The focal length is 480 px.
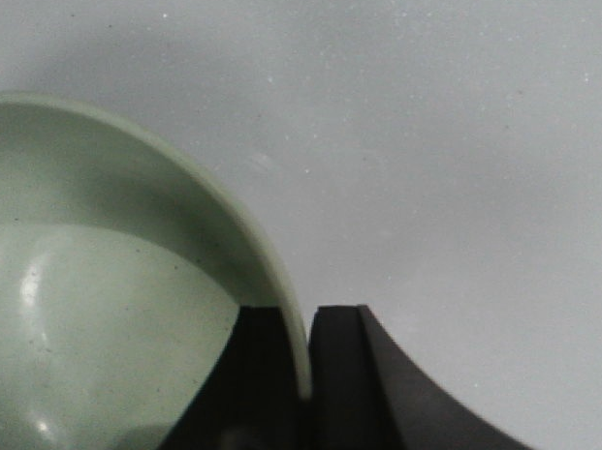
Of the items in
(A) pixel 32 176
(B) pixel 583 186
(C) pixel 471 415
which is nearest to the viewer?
(C) pixel 471 415

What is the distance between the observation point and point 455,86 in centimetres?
15.9

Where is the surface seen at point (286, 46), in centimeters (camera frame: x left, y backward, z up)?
(0.5, -16.1, 6.0)

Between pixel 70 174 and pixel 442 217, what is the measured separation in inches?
4.62

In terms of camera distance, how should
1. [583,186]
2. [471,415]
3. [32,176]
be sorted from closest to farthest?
1. [471,415]
2. [32,176]
3. [583,186]

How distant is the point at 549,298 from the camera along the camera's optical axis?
0.164 m

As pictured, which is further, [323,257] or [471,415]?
[323,257]

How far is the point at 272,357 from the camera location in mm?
91

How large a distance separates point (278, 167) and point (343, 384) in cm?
9.2

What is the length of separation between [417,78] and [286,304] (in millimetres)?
87

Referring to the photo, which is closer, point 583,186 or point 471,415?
point 471,415

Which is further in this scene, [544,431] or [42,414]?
[544,431]

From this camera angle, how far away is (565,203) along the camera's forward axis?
160mm

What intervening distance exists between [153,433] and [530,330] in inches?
5.01

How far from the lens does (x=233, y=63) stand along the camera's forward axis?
162 millimetres

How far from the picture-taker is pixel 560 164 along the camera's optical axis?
0.522ft

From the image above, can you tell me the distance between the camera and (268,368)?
88mm

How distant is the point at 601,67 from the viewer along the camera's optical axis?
0.510 ft

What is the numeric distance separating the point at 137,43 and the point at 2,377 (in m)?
0.115

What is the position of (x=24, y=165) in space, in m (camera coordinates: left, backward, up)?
(0.075, -0.130, 0.016)

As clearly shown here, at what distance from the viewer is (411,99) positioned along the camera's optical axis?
6.30 inches

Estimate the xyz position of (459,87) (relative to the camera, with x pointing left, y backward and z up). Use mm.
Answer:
(-53, -159, 46)
